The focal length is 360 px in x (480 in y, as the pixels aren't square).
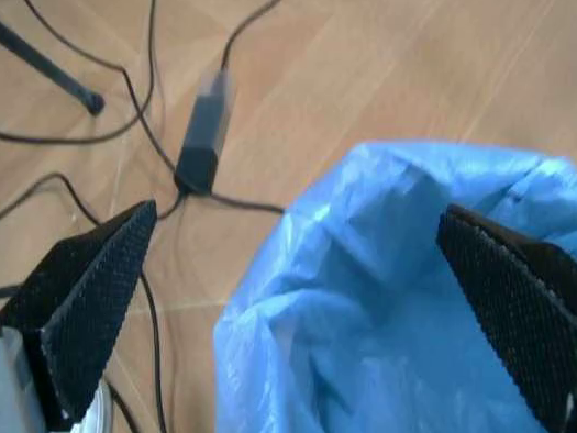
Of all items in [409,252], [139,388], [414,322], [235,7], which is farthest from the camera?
[235,7]

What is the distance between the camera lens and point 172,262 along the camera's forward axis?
19.36 inches

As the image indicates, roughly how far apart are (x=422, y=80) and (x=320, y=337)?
1.229ft

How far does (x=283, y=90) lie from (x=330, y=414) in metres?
0.375

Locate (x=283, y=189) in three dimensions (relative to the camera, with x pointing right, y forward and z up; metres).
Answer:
(-0.007, 0.506, 0.029)

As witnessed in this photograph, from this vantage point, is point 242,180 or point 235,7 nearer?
point 242,180

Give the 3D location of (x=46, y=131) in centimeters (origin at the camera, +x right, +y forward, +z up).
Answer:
(-45.4, 64.1, 12.0)

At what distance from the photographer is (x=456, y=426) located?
346 millimetres

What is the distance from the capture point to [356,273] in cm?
26.2

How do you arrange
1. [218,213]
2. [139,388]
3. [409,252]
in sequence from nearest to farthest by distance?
1. [409,252]
2. [139,388]
3. [218,213]

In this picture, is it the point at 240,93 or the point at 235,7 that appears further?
the point at 235,7

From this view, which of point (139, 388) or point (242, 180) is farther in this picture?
point (242, 180)

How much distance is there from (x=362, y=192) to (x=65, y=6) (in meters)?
0.868

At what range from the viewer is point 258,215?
0.497 metres

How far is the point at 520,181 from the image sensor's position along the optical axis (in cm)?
20.2

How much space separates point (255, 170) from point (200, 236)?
108 mm

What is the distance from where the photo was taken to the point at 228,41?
2.084ft

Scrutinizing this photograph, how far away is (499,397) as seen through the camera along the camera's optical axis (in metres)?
0.346

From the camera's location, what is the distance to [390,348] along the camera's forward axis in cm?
34.6

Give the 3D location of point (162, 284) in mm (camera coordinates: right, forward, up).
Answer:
(-173, 483, -69)

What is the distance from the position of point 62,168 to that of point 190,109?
242mm

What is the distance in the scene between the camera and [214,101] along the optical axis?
1.822 ft

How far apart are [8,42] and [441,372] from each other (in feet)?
2.060
